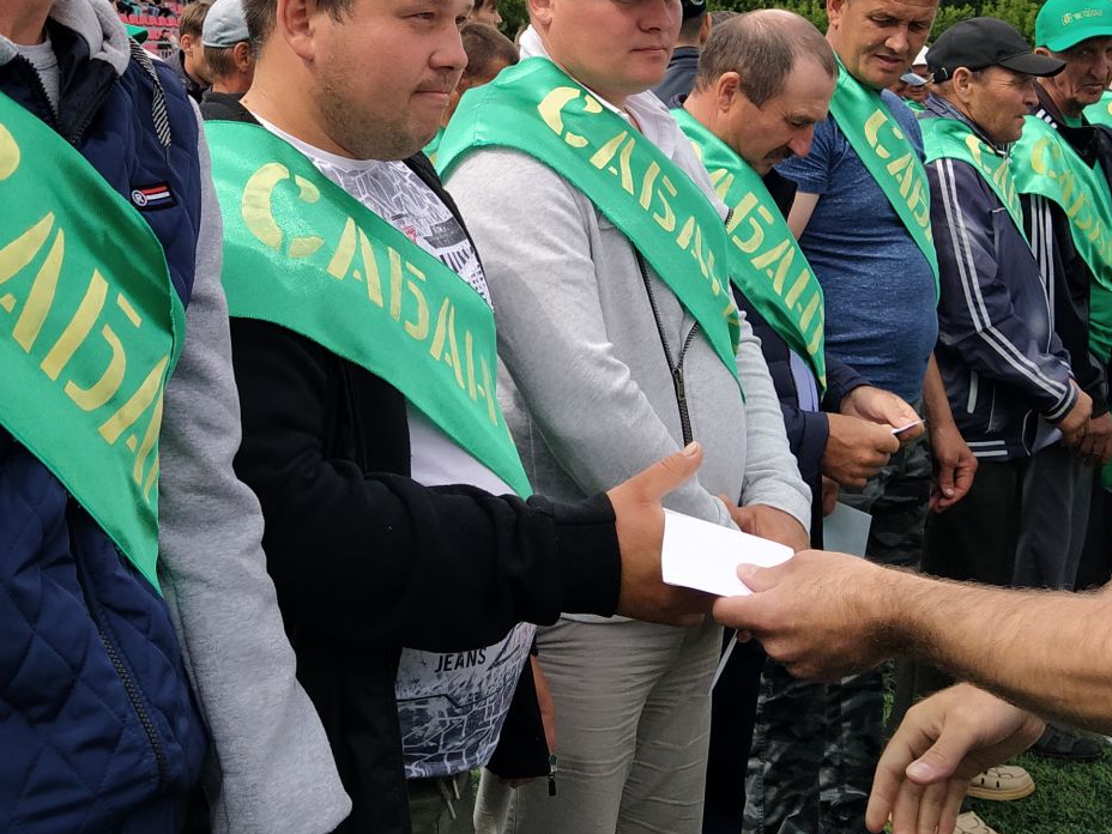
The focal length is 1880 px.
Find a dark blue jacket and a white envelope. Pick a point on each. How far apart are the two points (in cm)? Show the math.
Dark blue jacket: pixel (34, 581), depth: about 130.6 cm
White envelope: pixel (713, 554), depth: about 173.2 cm
Offset in the image plane: about 53.4 cm
Depth offset = 173.2 - 130.6 = 42.6 cm
Straight-line distance = sqrt(offset in the image plane^2 + depth offset^2) = sqrt(53.4^2 + 42.6^2) = 68.3 cm
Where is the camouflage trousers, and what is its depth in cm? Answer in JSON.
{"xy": [831, 717], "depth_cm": 298.5}
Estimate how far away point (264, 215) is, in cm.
181.8
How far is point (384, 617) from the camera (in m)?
1.660
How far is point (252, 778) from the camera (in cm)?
147.2
